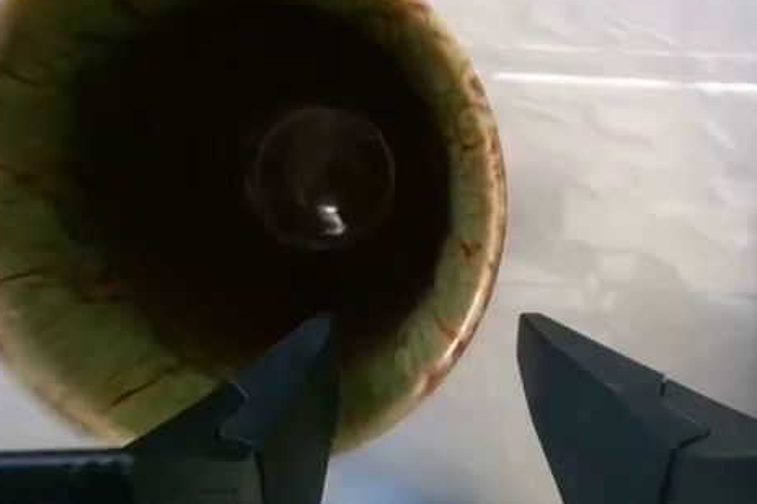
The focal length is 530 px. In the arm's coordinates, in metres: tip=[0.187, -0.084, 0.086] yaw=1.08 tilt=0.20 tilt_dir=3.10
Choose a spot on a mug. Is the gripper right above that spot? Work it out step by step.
Mug: pixel (216, 126)
Going straight down, the gripper lands at: (442, 337)
Error right in the image: about -0.067 m
Error up in the image: about 0.045 m
Image right, in the arm's axes = (cos(yaw), sin(yaw)) = (cos(1.08), sin(1.08)) = (0.471, 0.882)
Image up, in the arm's axes = (-sin(yaw), cos(yaw)) = (-0.882, 0.471)
Move = error right * image right + error up * image up = -0.067 * (0.471, 0.882) + 0.045 * (-0.882, 0.471) = (-0.071, -0.038) m
Target = tip + move = (0.187, -0.084) + (-0.071, -0.038) = (0.116, -0.122) m
Length of the move = sqrt((-0.071)^2 + (-0.038)^2) = 0.081 m
Lined up (within 0.02 m)? 0.081 >= 0.02, so no
